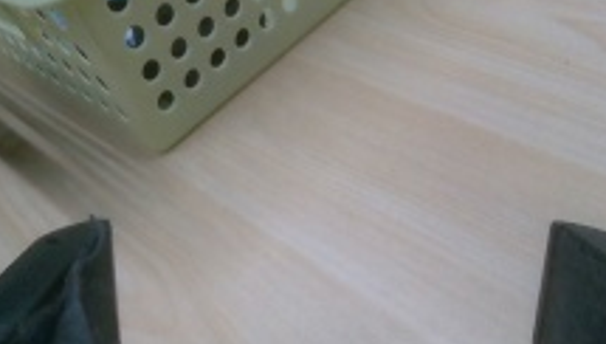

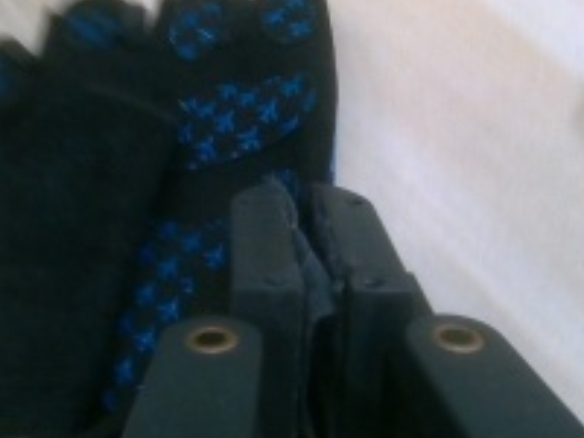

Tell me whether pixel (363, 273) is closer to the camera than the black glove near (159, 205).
yes
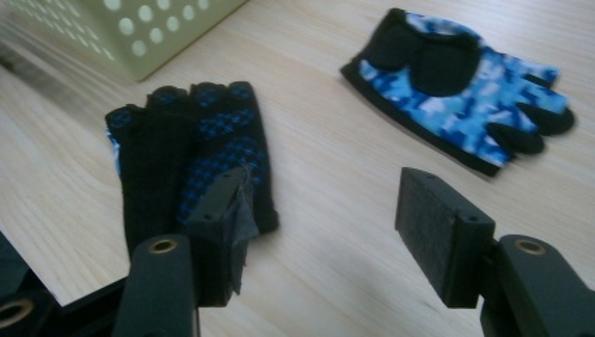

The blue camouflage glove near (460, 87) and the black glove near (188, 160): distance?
roughly 157 millimetres
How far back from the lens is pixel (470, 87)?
roughly 170 millimetres
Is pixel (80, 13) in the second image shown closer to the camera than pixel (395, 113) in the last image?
yes
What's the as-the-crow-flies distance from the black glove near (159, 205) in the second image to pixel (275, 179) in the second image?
roughly 21 millimetres
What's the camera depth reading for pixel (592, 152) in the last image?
roughly 159 millimetres
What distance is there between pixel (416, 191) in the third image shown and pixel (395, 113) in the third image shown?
roughly 97 millimetres
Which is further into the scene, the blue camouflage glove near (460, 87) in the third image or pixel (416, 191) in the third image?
the blue camouflage glove near (460, 87) in the third image
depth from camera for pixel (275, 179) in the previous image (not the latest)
roughly 109 millimetres
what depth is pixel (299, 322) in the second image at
roughly 74 millimetres
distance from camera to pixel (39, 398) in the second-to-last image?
roughly 90 millimetres
